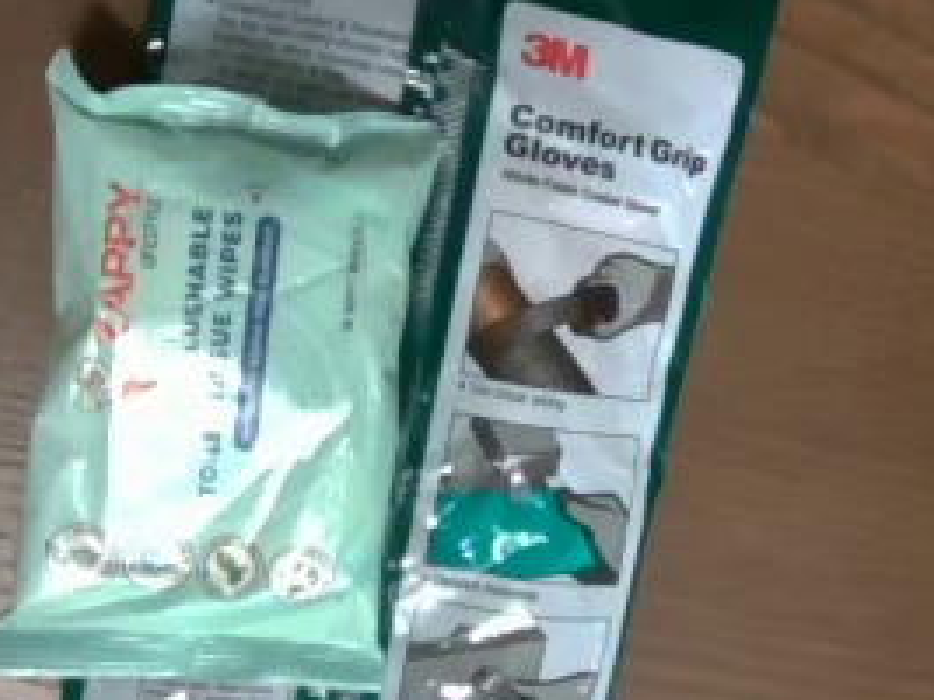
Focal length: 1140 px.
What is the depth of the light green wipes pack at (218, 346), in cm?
24.5
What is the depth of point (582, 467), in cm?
27.7
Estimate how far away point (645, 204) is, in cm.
26.8
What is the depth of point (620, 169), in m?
0.264
